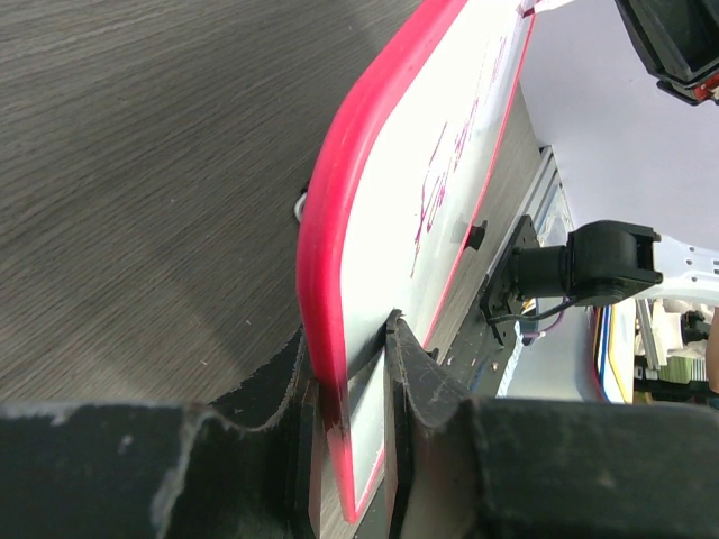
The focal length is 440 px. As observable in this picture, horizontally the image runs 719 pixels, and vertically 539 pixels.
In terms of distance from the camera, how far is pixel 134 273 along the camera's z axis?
0.205 m

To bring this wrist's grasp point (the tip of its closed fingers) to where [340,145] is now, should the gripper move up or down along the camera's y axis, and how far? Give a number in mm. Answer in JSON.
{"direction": "up", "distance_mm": 39}

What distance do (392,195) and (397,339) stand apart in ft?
0.121

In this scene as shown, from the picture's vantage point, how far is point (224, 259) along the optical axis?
0.244m

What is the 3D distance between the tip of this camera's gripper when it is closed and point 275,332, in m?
0.128

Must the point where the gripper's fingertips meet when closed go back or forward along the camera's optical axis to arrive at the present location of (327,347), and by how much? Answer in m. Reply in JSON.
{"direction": "back", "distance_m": 0.059}

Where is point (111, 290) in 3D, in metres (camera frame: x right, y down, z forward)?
(-0.112, 0.008, 0.197)

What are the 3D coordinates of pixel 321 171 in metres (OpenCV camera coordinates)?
(-0.006, -0.016, 0.072)

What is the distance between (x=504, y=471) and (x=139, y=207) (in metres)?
0.218

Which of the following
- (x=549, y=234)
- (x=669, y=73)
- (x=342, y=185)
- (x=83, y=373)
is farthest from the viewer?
(x=549, y=234)

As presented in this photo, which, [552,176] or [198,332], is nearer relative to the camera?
[198,332]

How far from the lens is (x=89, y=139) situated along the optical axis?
195 millimetres

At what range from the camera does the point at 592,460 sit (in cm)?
3.2

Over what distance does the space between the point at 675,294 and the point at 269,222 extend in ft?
1.419

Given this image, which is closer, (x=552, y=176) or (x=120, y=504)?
(x=120, y=504)

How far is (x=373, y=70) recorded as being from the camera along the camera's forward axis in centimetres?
7.8

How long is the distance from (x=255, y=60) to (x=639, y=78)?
0.595 metres

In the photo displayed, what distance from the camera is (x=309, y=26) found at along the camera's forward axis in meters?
0.312

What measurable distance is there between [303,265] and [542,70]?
0.725m

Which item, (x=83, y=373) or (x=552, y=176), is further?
(x=552, y=176)

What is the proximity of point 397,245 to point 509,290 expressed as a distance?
0.442 meters

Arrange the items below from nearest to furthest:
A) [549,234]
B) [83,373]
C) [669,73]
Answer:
[83,373], [669,73], [549,234]

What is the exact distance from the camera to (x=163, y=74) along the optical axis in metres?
0.225

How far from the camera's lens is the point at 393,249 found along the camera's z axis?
123mm

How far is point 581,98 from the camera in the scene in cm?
66.9

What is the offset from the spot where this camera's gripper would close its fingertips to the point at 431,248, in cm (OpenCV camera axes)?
(3.6, -2.9, 5.0)

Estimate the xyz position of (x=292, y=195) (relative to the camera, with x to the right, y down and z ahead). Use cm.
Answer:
(-4.4, -4.9, 28.6)
